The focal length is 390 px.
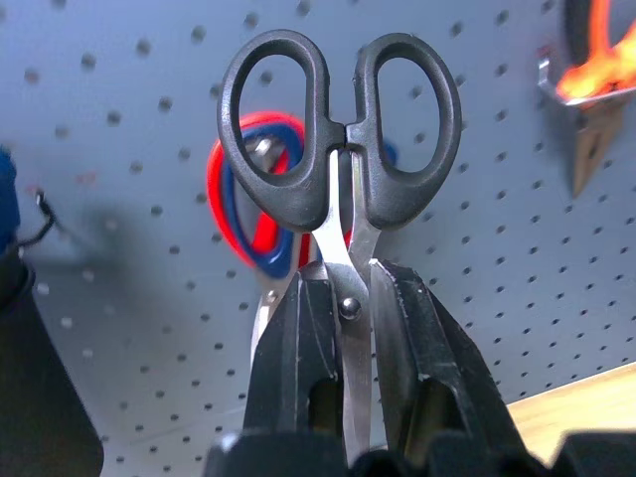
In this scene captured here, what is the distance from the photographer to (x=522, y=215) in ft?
0.799

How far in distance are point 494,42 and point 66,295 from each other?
0.874 feet

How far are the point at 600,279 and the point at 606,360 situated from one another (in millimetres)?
93

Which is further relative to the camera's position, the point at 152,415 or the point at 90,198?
the point at 152,415

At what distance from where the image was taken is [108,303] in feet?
0.744

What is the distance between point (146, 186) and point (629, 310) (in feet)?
1.180

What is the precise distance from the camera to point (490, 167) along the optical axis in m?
0.224

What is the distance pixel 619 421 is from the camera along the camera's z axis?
0.967ft

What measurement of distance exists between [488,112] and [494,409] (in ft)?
0.609

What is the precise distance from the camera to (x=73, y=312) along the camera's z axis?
0.741 feet

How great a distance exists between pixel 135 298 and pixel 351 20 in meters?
0.189

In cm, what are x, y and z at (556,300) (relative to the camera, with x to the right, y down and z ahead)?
(17.5, 4.4, 28.5)

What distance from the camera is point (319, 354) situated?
0.221ft

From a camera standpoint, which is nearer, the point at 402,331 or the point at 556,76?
the point at 402,331

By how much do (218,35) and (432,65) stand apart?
10.8cm

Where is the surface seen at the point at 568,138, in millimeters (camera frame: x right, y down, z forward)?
(145, -59, 223)

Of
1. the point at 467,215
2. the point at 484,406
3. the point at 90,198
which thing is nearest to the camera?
the point at 484,406

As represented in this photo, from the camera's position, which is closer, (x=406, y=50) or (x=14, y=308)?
(x=406, y=50)

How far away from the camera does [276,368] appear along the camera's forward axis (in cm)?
6.7

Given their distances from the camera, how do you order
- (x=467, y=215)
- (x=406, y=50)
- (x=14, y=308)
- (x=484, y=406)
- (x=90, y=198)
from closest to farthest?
(x=484, y=406) < (x=406, y=50) < (x=14, y=308) < (x=90, y=198) < (x=467, y=215)

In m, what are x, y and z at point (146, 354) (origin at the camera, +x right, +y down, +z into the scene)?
(-0.110, 0.073, 0.249)

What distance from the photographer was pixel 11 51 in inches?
6.40

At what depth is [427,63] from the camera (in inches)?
4.28
